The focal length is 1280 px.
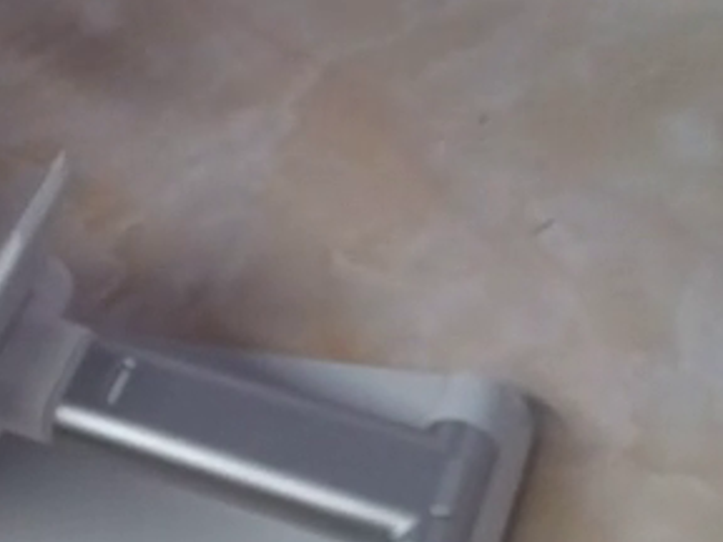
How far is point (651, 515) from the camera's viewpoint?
0.697 feet

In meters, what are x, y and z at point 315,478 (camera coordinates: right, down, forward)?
(-0.007, 0.032, 0.197)

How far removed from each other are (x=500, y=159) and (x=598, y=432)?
74 mm

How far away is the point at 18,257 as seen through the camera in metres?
0.196

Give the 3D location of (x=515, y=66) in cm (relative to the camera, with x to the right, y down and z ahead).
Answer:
(3.6, -4.7, 29.5)

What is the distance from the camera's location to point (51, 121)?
0.330 metres

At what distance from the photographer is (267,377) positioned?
0.253 m

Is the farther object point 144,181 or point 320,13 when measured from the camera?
point 320,13

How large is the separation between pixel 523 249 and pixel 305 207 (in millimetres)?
52

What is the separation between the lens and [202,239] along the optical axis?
284 millimetres

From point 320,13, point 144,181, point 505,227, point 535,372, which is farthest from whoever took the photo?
point 320,13

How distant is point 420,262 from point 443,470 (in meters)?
0.073

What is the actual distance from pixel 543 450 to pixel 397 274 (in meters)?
0.054

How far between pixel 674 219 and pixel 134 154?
13.2 centimetres

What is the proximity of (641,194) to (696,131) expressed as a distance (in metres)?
0.021

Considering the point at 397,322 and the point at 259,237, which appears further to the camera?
the point at 259,237

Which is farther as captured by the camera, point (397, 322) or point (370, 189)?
point (370, 189)

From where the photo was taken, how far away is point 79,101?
33.2 centimetres

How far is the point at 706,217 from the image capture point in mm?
251

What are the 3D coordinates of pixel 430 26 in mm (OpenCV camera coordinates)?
(17, -60, 313)

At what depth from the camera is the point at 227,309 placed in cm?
26.8

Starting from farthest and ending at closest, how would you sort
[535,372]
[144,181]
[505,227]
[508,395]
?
[144,181], [505,227], [535,372], [508,395]

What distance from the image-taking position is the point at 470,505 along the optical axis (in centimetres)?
19.7
